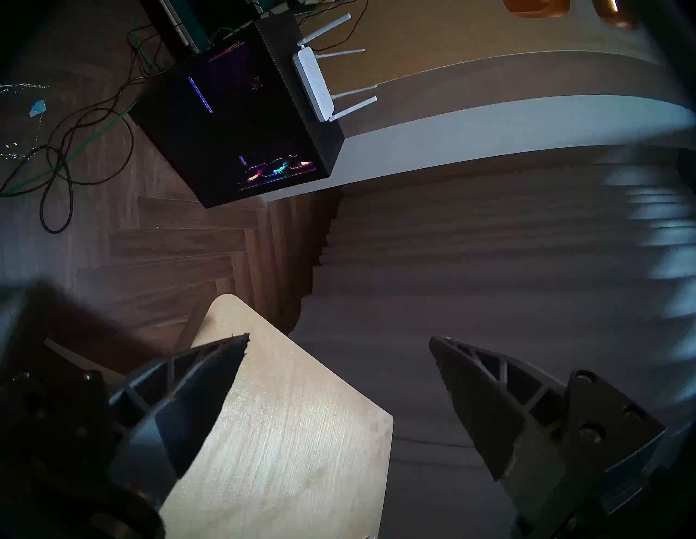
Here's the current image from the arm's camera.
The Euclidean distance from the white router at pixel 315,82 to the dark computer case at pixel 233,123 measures 0.26 m.
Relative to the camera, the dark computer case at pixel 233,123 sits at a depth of 0.71 m.
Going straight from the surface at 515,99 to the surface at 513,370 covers 1.03 m.
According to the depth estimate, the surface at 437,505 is 0.82 m from the camera.
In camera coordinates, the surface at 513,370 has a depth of 0.07 m.
